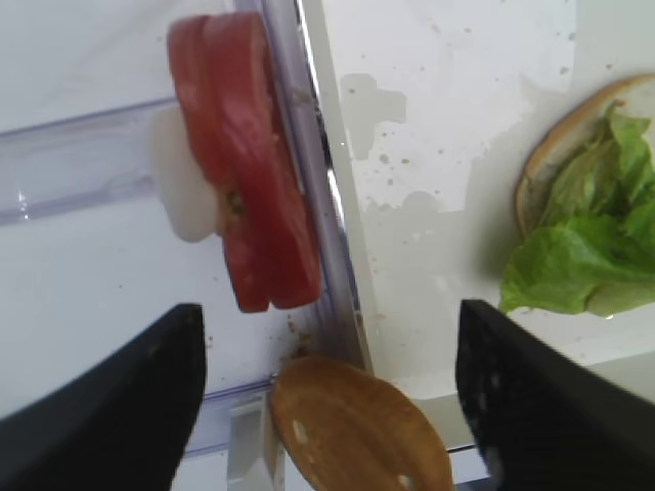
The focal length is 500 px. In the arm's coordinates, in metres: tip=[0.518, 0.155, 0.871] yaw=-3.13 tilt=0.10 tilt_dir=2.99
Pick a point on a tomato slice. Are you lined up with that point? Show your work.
Tomato slice: at (219, 55)
Going straight down, the gripper lands at: (321, 276)
Offset right in the picture ≈ -0.025 m
Offset up in the picture ≈ 0.062 m
Picture right, in the arm's axes = (cos(yaw), sin(yaw)) = (cos(-3.13), sin(-3.13)) = (-1.000, -0.012)
Picture up, in the arm's axes = (-sin(yaw), cos(yaw)) = (0.012, -1.000)
Move = offset right · picture right + offset up · picture up = -0.025 · (-1.000, -0.012) + 0.062 · (0.012, -1.000) = (0.026, -0.062) m
Goal = tip + move = (0.518, 0.155) + (0.026, -0.062) = (0.544, 0.093) m
Distance to move = √(0.026² + (-0.062)²) = 0.067 m
Lined up (within 0.02 m)? 0.067 ≥ 0.02, so no
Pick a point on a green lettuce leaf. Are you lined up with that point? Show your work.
Green lettuce leaf: at (587, 258)
Going straight down, the gripper lands at: (321, 276)
Offset right in the picture ≈ 0.094 m
Offset up in the picture ≈ -0.006 m (as if seen from straight overhead; perspective puts the point's pixel above the landing spot)
Picture right, in the arm's axes = (cos(yaw), sin(yaw)) = (cos(-3.13), sin(-3.13)) = (-1.000, -0.012)
Picture up, in the arm's axes = (-sin(yaw), cos(yaw)) = (0.012, -1.000)
Move = offset right · picture right + offset up · picture up = 0.094 · (-1.000, -0.012) + (-0.006) · (0.012, -1.000) = (-0.094, 0.005) m
Goal = tip + move = (0.518, 0.155) + (-0.094, 0.005) = (0.424, 0.160) m
Distance to move = √((-0.094)² + 0.005²) = 0.094 m
Lined up (within 0.02 m)? 0.094 ≥ 0.02, so no
